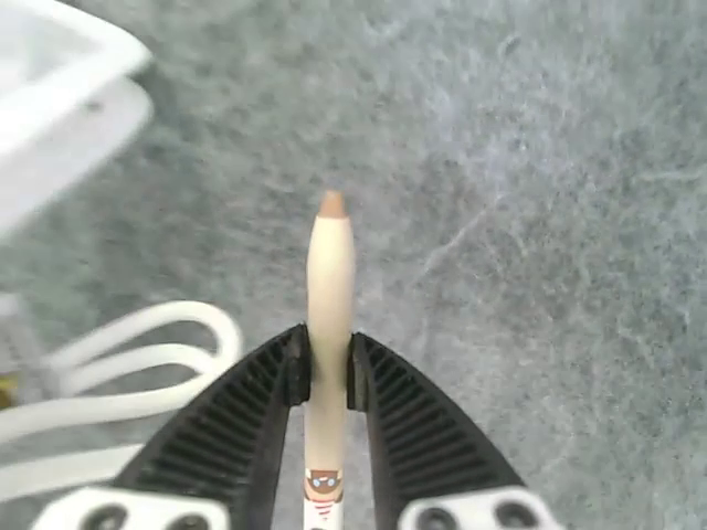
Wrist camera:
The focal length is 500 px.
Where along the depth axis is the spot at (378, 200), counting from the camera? 0.178 m
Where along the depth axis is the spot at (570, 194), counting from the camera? 0.180 m
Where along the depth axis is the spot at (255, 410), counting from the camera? 0.101 m
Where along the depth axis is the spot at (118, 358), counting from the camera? 0.187 m
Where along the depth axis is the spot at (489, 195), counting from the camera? 0.179 m
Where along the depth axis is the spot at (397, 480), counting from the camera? 0.085 m
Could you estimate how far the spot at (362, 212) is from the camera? 0.179 m
